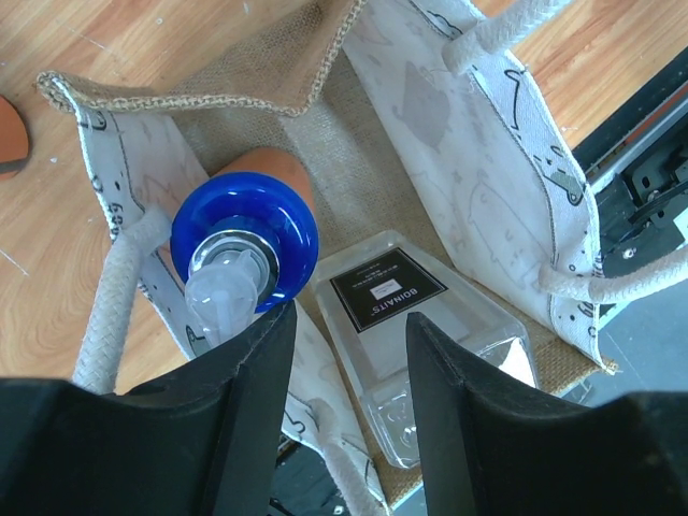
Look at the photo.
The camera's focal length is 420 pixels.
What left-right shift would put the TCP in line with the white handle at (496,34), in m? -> 0.043m right
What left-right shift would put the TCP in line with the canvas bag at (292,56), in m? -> 0.038m left
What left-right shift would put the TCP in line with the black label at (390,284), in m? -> 0.022m right
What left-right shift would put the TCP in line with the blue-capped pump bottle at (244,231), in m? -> 0.034m left
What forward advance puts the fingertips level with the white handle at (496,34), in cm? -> 5.1cm
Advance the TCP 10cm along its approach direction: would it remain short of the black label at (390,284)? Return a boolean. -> false
